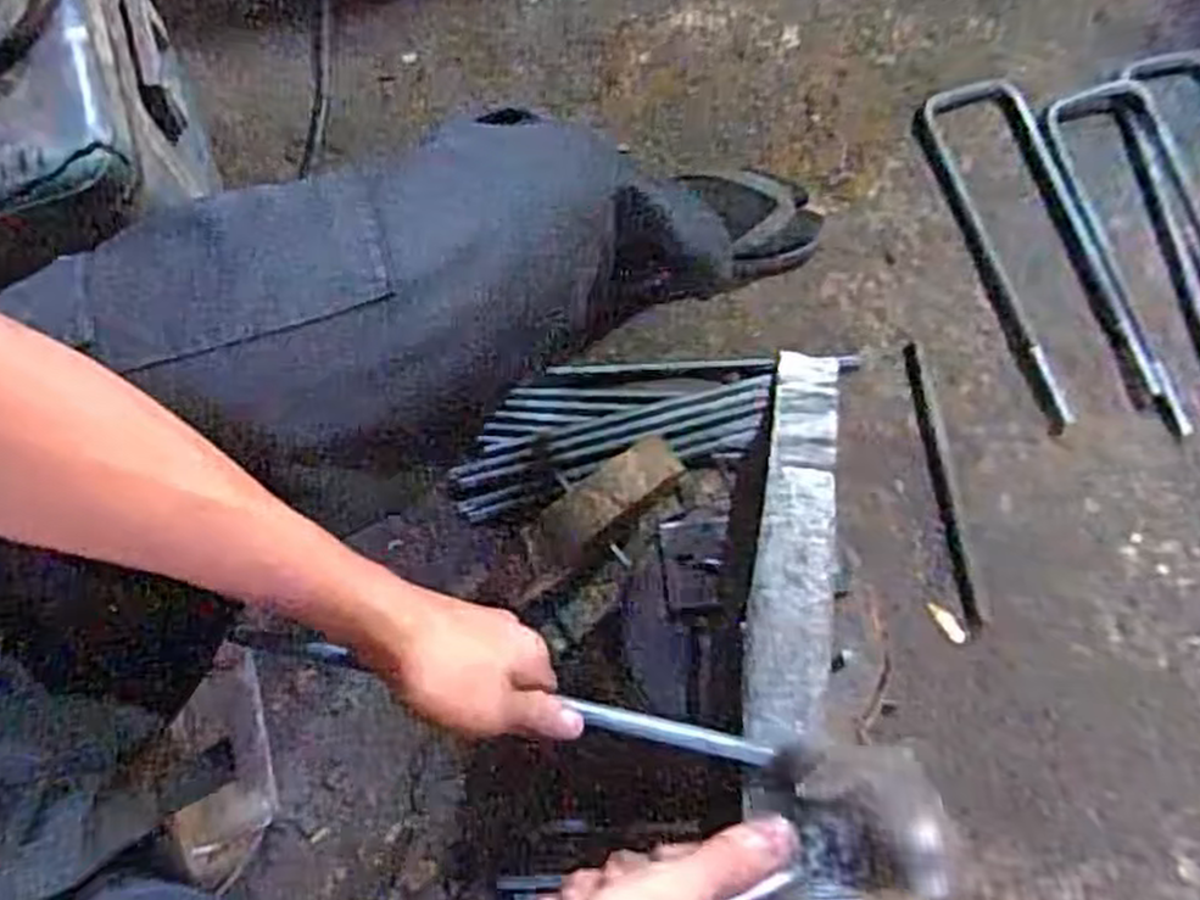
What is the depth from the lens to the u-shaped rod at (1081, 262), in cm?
91.7
